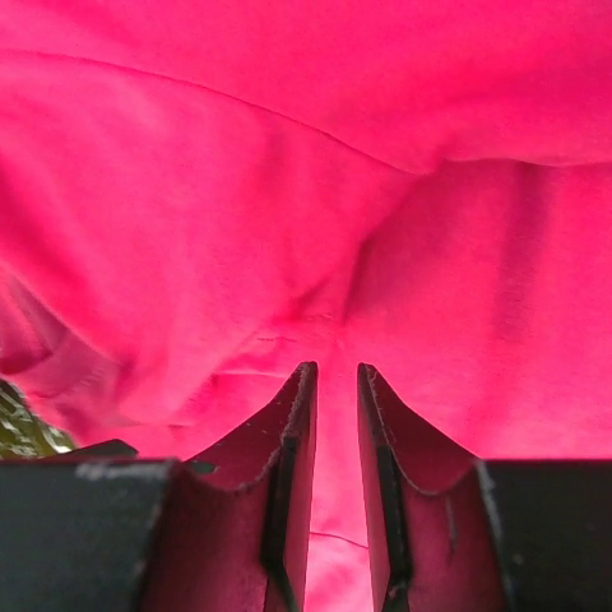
how much to nudge the hand left or right for the magenta cloth at (480, 200) -> Right: 3.7cm.
How far must the jaws travel forward to reach the level of the magenta cloth at (480, 200)? -> 2.2cm.
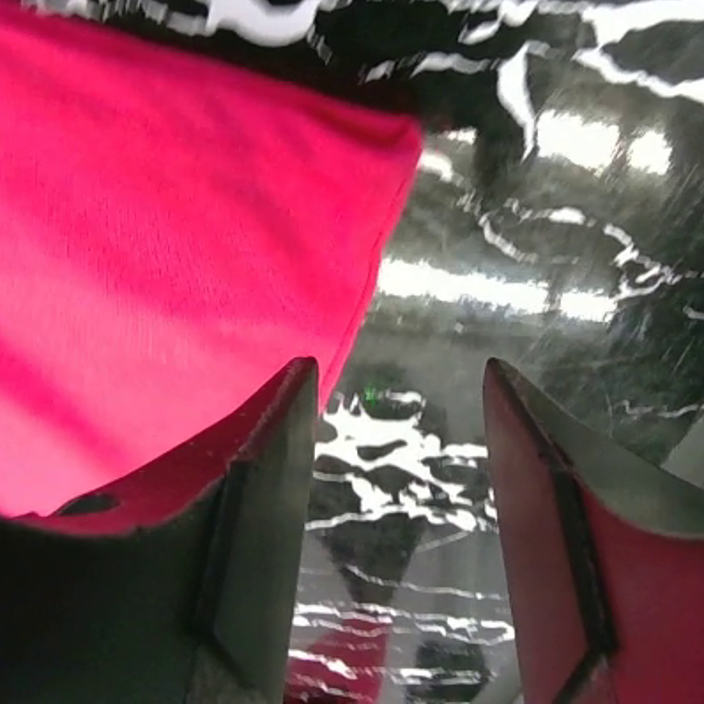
how much to nudge the hand left or right for the magenta cloth at (99, 227) -> Left: 6.7cm.
How far must the jaws travel forward to reach the level of the magenta cloth at (99, 227)? -> 2.9cm.
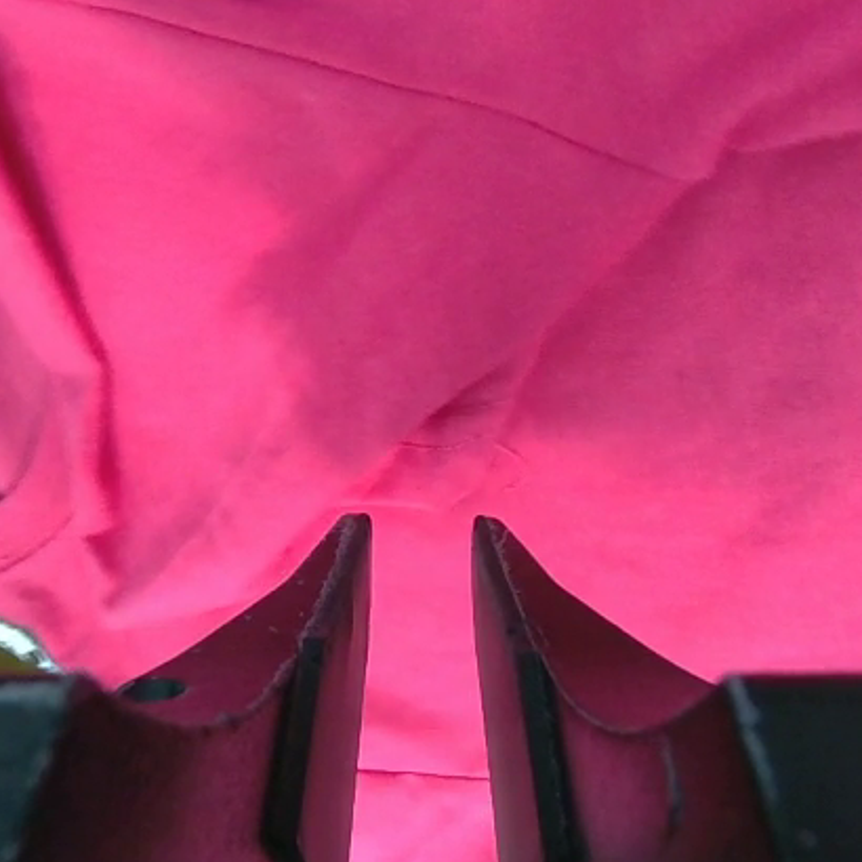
how much to nudge the hand left or right for the magenta cloth at (661, 244) -> Right: 4.0cm.
How far must the jaws travel forward to reach the level of the magenta cloth at (661, 244)? -> 3.0cm.
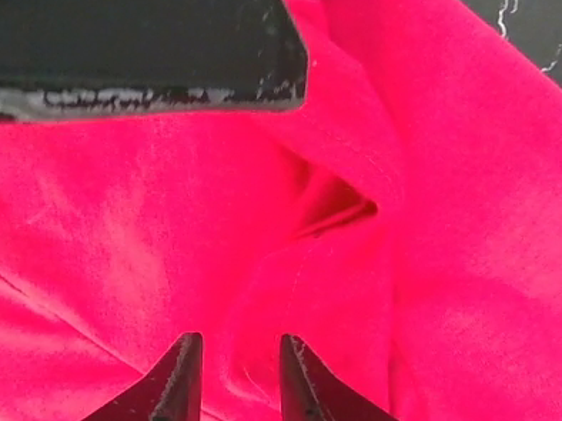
how much to nudge the hand left or right for the pink cloth at (478, 259) -> Right: 7.9cm.
How far must the jaws travel forward to reach the level of the pink cloth at (478, 259)? -> 4.2cm.
